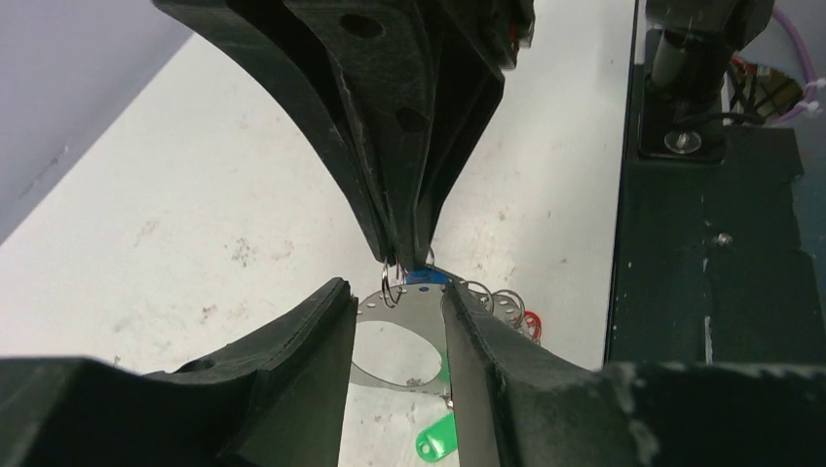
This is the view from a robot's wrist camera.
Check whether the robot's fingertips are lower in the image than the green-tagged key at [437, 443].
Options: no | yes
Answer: no
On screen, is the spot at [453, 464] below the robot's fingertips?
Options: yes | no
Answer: yes
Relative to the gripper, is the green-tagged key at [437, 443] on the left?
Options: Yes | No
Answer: No
